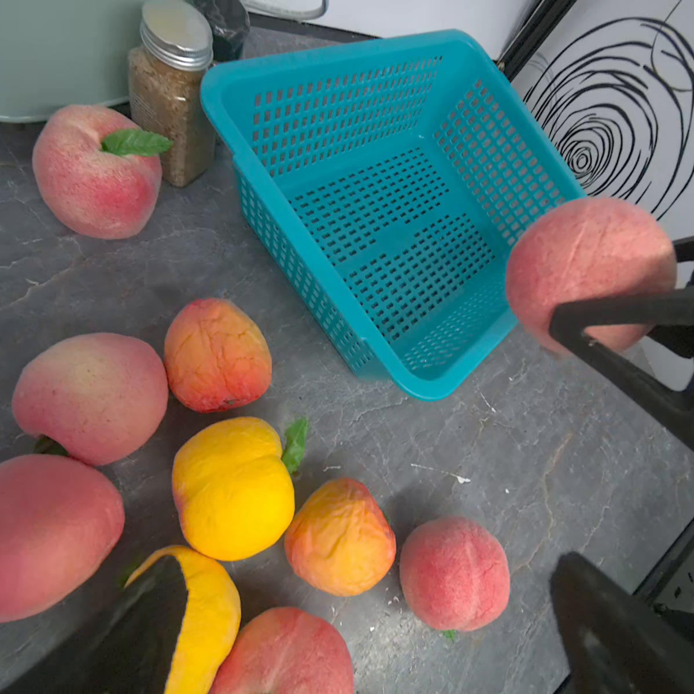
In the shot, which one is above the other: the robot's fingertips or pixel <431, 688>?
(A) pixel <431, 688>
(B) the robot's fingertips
(B) the robot's fingertips
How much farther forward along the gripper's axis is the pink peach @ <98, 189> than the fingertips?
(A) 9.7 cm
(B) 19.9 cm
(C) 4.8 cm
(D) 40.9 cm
(B) 19.9 cm
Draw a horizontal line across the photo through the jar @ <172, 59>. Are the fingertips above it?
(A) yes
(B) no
(B) no
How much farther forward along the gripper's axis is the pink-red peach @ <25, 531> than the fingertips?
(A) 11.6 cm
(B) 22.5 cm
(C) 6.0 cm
(C) 6.0 cm
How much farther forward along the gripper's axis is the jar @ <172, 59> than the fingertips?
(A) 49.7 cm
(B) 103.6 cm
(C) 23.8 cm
(C) 23.8 cm
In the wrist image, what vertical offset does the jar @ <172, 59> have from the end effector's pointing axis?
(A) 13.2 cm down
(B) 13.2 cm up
(B) 13.2 cm up
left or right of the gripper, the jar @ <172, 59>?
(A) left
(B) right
(A) left
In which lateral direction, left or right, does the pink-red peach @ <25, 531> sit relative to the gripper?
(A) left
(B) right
(A) left
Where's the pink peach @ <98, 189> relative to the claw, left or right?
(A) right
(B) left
(B) left
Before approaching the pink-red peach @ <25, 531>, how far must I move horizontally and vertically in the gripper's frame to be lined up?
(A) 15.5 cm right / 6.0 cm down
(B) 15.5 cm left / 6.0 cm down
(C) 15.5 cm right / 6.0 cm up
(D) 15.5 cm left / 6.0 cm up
(B) 15.5 cm left / 6.0 cm down
